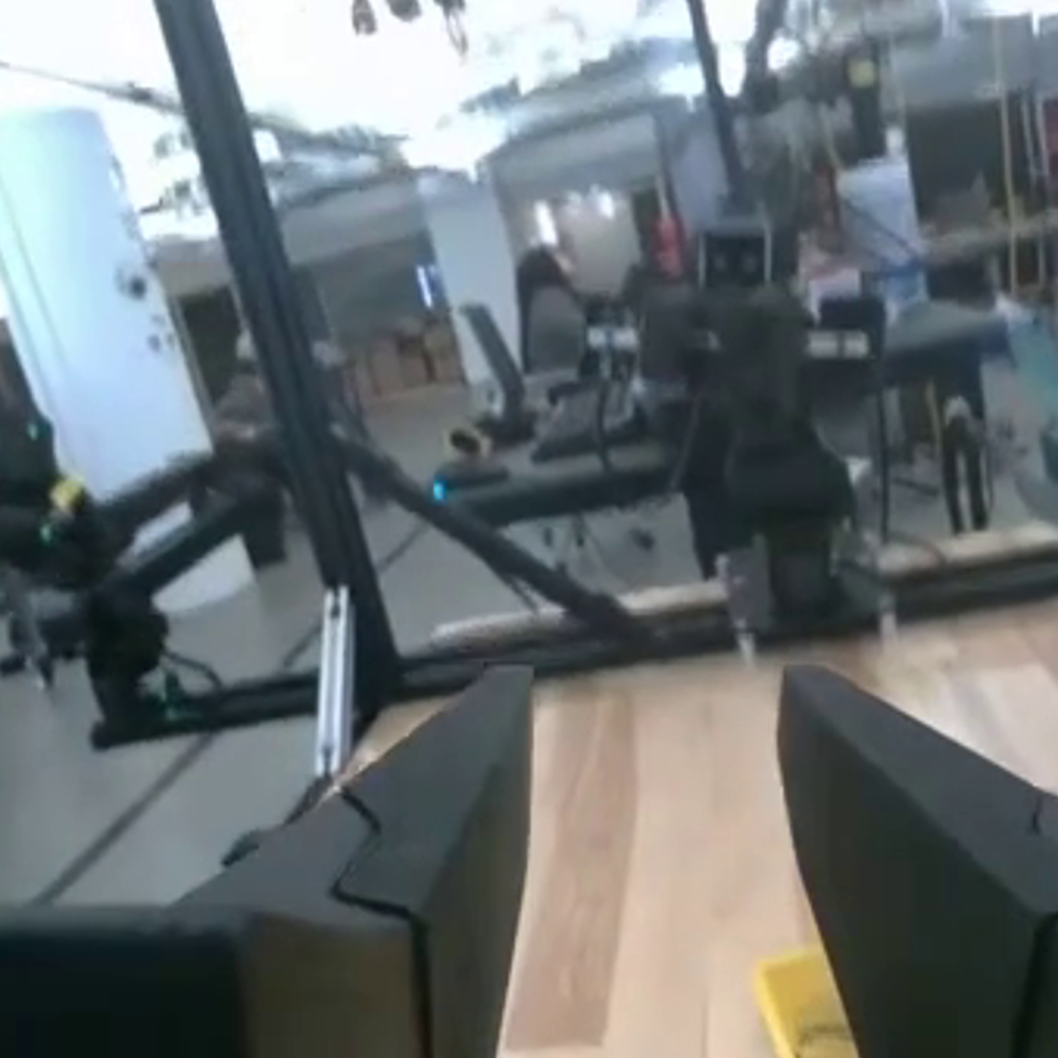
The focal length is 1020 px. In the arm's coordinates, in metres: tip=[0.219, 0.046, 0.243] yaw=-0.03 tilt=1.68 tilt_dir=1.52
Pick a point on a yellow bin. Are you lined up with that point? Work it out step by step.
Yellow bin: pixel (791, 978)
Spot straight below the gripper: below the picture
Offset right in the picture ≈ 0.032 m
Offset up in the picture ≈ 0.217 m
Picture right, in the arm's axes = (cos(yaw), sin(yaw)) = (cos(-0.03), sin(-0.03)) = (1.000, -0.030)
Picture up, in the arm's axes = (-sin(yaw), cos(yaw)) = (0.030, 1.000)
Move = offset right × picture right + offset up × picture up = 0.032 × (1.000, -0.030) + 0.217 × (0.030, 1.000) = (0.039, 0.216) m
Target = tip + move = (0.219, 0.046) + (0.039, 0.216) = (0.258, 0.262) m
Distance to move = √(0.039² + 0.216²) = 0.219 m
Lined up (within 0.02 m)? 0.219 ≥ 0.02, so no
